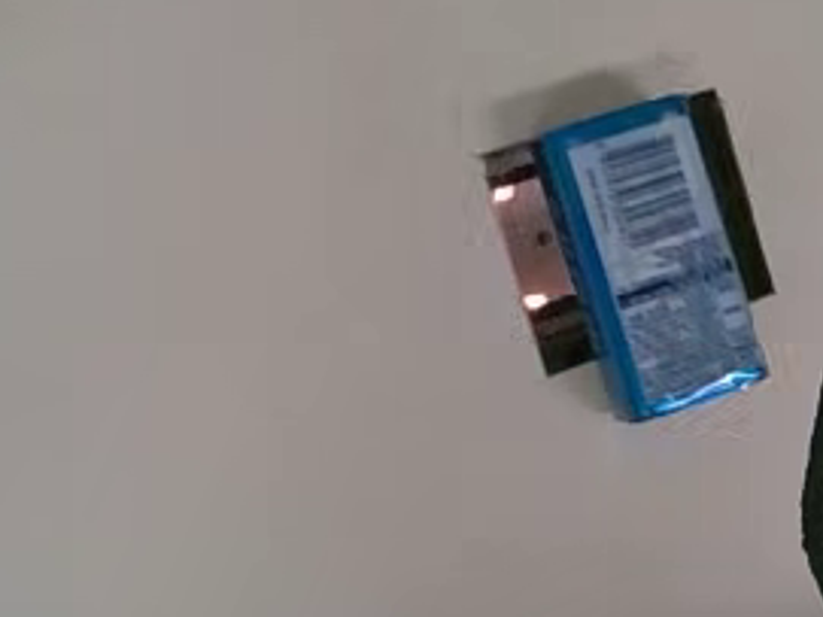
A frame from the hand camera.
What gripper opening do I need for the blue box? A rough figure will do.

The real width of the blue box is roughly 4 centimeters.

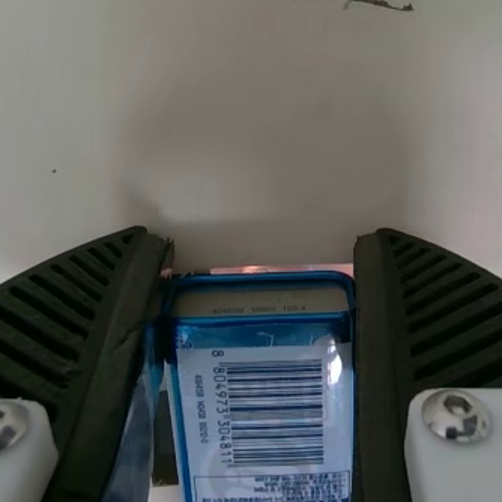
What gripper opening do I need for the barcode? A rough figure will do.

The real width of the barcode is roughly 2 centimeters.

